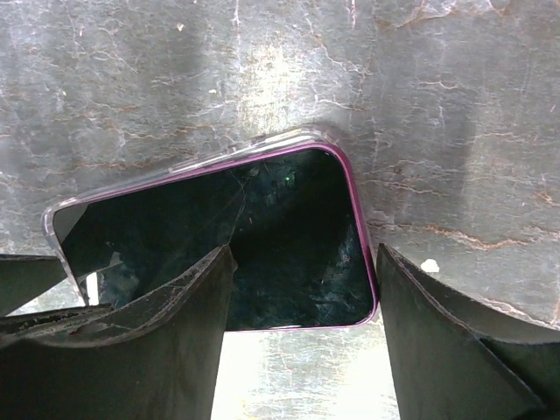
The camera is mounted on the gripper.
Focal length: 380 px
> Could you estimate how far the counter at (507, 105) is from the camera?
4.9 inches
> In terms of distance from the camera, does the spot at pixel (415, 307) exceed the spot at pixel (242, 256)?
no
> whats closer to the camera the phone case at (193, 170) or the spot at pixel (172, 373)
the spot at pixel (172, 373)
> Distance of the spot at pixel (319, 294) from the lens?
6.5 inches
> 2 inches — is the spot at pixel (542, 184) closer than that to the camera?
no
> what depth is the spot at pixel (419, 383) at
3.4 inches
> Estimate the real-world distance between the counter at (507, 105) and the phone case at (193, 170).
4.9 inches
